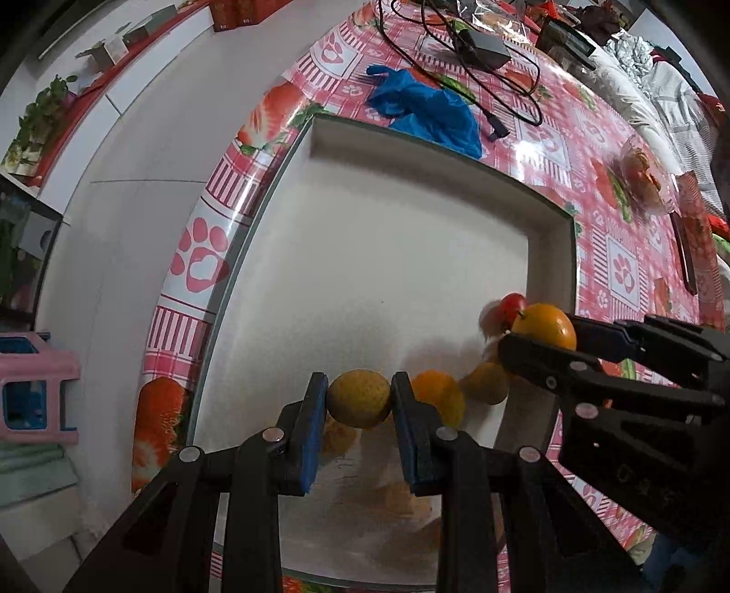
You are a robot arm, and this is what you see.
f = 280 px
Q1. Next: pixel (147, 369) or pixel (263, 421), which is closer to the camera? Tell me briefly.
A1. Looks like pixel (147, 369).

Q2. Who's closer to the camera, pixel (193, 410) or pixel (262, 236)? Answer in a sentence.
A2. I'd say pixel (193, 410).

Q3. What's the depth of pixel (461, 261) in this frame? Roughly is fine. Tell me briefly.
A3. Roughly 18 cm from the viewpoint.

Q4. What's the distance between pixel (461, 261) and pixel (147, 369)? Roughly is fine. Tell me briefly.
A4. 21 cm

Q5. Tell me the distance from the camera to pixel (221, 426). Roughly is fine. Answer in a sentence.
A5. Pixel (221, 426) sits about 15 cm away.

